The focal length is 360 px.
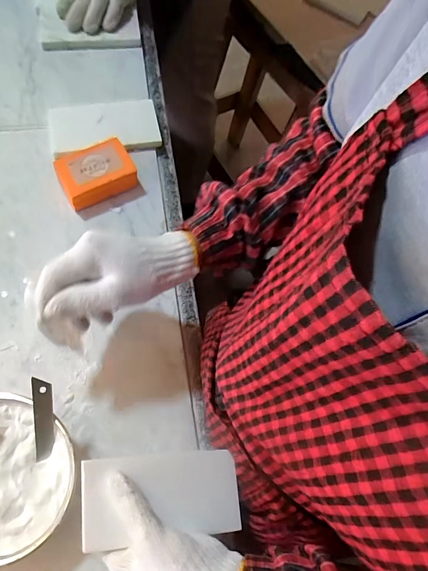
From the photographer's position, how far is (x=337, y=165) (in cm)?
23.0

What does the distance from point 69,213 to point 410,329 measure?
412 mm

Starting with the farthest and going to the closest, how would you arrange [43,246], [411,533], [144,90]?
[144,90], [43,246], [411,533]

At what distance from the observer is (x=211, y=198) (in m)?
0.355

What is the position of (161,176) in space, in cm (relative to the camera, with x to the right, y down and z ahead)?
(-8.1, -14.4, 53.0)

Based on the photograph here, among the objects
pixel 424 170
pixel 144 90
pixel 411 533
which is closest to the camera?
pixel 411 533

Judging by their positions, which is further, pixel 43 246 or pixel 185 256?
pixel 43 246

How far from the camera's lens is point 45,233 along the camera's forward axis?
0.443 metres

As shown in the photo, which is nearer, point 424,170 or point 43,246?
point 424,170

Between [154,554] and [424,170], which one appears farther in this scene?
[154,554]

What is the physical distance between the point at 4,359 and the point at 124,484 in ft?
0.678

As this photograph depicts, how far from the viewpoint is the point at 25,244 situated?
433 mm

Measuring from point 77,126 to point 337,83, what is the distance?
0.352 m

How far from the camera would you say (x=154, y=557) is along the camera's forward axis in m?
0.237

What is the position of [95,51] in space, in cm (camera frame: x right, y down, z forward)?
(-19.2, -34.8, 59.9)

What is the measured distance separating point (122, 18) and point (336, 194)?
0.581 meters

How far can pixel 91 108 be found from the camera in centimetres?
53.6

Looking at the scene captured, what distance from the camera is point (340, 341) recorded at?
0.176 meters

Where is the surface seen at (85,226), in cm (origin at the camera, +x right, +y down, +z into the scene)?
(-17.3, -7.2, 46.5)

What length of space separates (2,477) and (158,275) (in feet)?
0.771

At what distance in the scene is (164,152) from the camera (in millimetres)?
548

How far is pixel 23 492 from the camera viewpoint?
271 millimetres

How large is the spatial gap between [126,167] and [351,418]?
41.1 centimetres
